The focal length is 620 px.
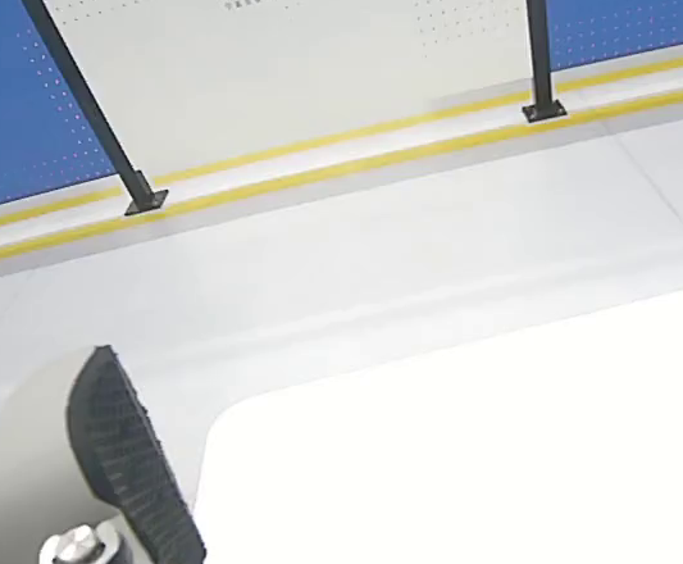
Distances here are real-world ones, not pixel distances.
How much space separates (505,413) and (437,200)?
1568 millimetres

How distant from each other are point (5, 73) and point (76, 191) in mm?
435

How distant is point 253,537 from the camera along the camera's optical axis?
33.7cm

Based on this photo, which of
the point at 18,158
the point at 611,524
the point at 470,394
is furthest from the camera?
the point at 18,158

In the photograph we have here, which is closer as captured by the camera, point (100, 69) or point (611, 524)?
point (611, 524)

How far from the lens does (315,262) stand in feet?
5.901

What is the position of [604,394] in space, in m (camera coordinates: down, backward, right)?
(0.065, -0.339, 0.154)

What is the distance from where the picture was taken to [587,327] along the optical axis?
38.9cm

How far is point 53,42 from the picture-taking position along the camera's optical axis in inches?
81.69

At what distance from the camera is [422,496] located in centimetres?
32.3

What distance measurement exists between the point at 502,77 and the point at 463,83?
0.133m

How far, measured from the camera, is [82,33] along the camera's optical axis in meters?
2.072

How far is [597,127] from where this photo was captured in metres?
1.958

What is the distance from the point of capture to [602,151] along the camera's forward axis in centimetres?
182.9

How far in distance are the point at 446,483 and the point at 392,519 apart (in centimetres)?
3.5

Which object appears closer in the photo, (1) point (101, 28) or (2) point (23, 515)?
(2) point (23, 515)

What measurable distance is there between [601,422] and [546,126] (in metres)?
1.910

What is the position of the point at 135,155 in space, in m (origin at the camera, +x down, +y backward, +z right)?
(-0.420, -2.289, -0.690)

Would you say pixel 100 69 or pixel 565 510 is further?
pixel 100 69

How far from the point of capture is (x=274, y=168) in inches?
90.10

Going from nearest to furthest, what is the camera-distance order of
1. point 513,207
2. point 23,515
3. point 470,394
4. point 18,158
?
point 23,515 → point 470,394 → point 513,207 → point 18,158

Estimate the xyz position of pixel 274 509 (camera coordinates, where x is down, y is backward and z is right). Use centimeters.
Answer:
(13.0, -34.8, -3.9)

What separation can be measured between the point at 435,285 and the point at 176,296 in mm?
759
